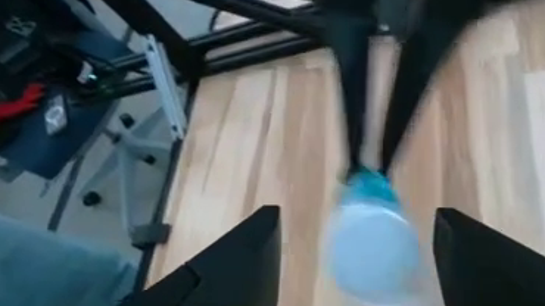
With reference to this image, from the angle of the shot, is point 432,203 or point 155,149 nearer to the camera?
point 432,203

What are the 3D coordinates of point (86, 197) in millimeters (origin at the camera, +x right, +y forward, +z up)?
(-773, 2063, -187)

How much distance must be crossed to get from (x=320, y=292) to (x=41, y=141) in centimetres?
128.9

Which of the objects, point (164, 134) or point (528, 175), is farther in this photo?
point (164, 134)

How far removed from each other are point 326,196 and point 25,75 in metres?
0.538

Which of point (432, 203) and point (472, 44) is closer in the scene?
point (432, 203)

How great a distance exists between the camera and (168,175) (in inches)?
26.76

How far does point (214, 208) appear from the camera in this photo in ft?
1.991

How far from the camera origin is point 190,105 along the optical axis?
2.402 feet

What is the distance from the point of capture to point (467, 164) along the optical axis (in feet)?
1.508

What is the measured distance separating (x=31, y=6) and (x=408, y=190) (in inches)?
59.99

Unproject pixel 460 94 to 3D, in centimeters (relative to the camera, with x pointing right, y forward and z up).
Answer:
(20.5, 50.1, 6.3)

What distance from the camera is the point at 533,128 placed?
17.37 inches

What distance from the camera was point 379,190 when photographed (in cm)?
13.9

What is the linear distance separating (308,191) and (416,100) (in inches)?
15.78

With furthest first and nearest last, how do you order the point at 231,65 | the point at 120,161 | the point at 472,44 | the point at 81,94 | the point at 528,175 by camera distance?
the point at 120,161 → the point at 81,94 → the point at 231,65 → the point at 472,44 → the point at 528,175

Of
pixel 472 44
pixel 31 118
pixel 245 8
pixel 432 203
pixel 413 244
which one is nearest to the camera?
pixel 413 244

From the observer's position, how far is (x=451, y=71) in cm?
52.1

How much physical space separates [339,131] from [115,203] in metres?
1.599

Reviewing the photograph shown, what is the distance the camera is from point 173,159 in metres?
0.690

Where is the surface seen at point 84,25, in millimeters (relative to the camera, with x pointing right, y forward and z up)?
(-639, 1678, 438)

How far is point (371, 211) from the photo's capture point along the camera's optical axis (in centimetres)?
11.1

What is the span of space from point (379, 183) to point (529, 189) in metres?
0.341
